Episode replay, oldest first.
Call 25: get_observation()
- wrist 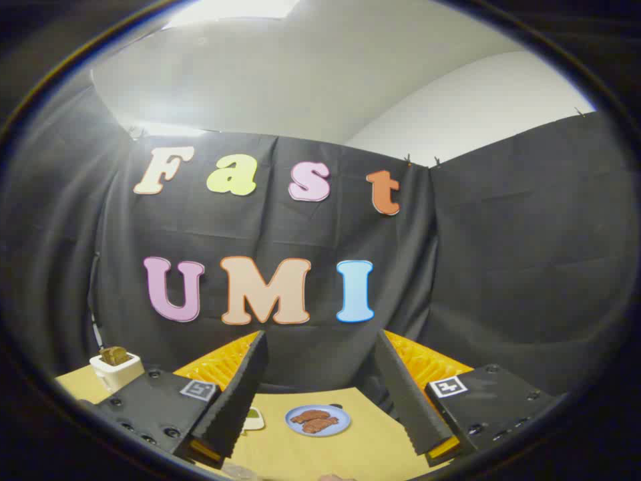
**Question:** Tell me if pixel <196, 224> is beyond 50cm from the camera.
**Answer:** yes

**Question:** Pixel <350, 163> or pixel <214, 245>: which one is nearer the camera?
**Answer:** Depth-wise, of pixel <350, 163> and pixel <214, 245>, the nearer is pixel <214, 245>.

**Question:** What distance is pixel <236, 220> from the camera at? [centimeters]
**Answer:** Pixel <236, 220> has a depth from the camera of 85.8cm.

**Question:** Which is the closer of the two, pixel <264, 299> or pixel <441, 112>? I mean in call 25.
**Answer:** Measured from the camera, the closer of pixel <264, 299> and pixel <441, 112> is pixel <264, 299>.

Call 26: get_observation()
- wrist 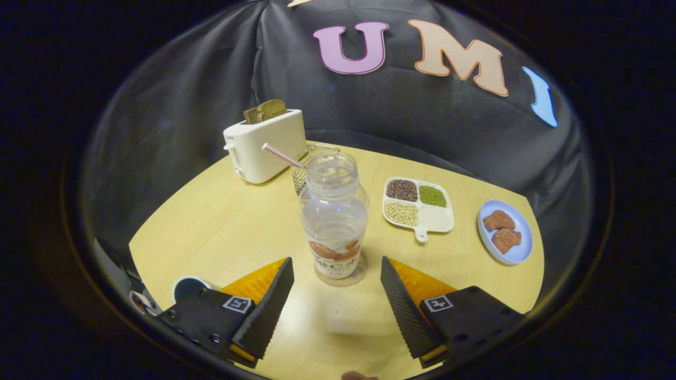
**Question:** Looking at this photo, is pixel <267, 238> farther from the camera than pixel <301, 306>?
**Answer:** yes

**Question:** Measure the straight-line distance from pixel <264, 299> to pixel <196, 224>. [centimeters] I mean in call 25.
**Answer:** The 3D distance between pixel <264, 299> and pixel <196, 224> comes to 46.3cm.

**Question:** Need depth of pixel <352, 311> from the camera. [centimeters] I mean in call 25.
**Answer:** The depth at pixel <352, 311> is 80.9cm.

